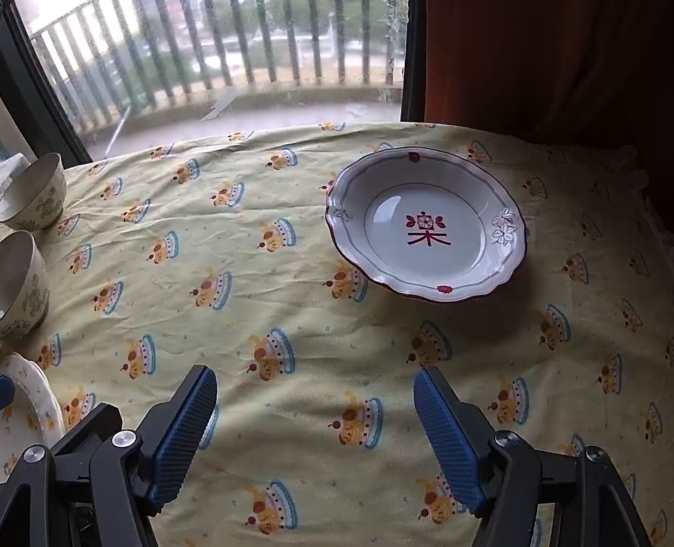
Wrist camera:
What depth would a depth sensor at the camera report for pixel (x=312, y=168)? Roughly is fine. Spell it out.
thirty-six centimetres
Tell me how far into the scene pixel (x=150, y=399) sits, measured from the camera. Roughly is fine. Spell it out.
twenty-two centimetres
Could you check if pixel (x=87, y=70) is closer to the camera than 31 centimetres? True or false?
false
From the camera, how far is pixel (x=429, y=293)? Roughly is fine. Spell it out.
twenty-three centimetres
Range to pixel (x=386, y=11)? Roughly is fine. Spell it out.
forty-one centimetres
